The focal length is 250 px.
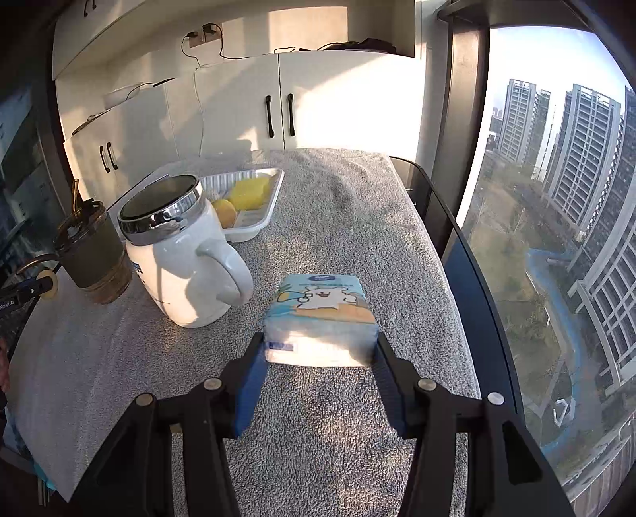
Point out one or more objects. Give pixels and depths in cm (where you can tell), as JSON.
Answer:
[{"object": "wall socket", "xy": [207, 31]}, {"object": "grey terry towel", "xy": [350, 207], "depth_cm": 33.9}, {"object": "dark-edged worktop", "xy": [424, 292], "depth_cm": 23.5}, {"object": "tall window", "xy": [557, 198]}]

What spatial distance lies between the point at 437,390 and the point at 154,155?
0.987 m

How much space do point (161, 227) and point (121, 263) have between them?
6.59 inches

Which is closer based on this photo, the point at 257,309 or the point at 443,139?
the point at 257,309

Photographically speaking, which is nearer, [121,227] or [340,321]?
[340,321]

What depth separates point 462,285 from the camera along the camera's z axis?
24.8cm

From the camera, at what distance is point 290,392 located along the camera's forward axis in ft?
0.549

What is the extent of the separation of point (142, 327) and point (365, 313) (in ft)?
0.762

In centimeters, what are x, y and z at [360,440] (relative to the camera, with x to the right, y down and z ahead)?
(2.9, 11.5, 14.1)

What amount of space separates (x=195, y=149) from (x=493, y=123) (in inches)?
35.66

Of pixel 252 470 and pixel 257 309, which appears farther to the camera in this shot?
pixel 257 309

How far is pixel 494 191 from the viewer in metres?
0.592

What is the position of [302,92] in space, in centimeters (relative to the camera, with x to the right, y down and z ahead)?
(-4.4, -50.0, 52.5)

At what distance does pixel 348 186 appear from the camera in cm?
39.3

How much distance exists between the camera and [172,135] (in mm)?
609

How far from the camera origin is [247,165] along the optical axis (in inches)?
19.71

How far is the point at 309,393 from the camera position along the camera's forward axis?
0.168 metres

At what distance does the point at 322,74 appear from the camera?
1.591ft
